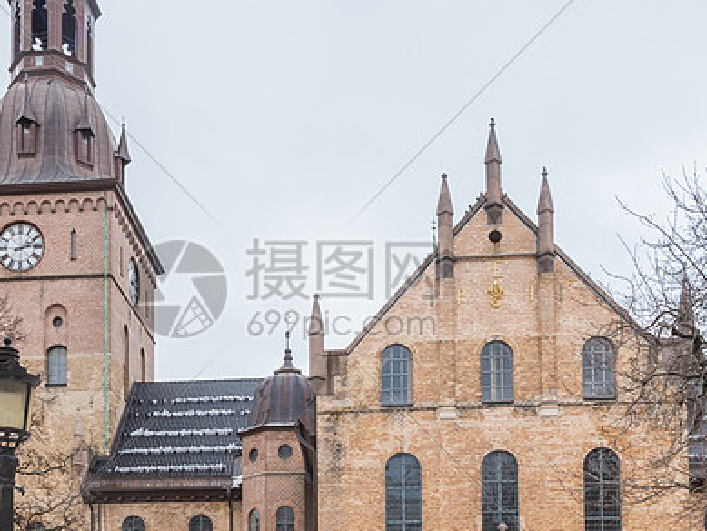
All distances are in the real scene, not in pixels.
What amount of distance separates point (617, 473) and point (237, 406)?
18724 mm

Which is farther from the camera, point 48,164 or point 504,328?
point 48,164

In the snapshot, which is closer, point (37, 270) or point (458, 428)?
point (458, 428)

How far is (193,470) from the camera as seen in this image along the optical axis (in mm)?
51295

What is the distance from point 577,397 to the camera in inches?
1704

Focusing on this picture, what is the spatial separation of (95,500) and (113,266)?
947cm

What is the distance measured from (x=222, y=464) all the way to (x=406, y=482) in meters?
10.8

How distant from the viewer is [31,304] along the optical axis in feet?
173

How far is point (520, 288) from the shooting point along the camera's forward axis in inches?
1727

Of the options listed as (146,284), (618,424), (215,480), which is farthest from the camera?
(146,284)

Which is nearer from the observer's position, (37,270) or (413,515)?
(413,515)

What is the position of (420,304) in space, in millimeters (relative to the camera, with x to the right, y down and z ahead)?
(2193, 1290, 44004)

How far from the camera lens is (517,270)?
144 ft

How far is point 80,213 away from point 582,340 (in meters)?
21.2

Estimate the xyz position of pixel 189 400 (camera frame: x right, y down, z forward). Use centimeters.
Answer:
(-696, 576, 5637)

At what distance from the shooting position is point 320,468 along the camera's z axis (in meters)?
43.5

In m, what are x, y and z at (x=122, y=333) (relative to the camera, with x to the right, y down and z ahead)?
(-9.60, 2.84, 55.06)

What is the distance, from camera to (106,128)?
56.2 meters

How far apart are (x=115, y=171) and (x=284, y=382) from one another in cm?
1320

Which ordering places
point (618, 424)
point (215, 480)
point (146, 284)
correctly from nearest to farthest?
point (618, 424), point (215, 480), point (146, 284)

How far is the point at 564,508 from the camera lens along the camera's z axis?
4265 cm

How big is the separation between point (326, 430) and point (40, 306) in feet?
49.3

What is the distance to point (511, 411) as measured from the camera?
43.3 m
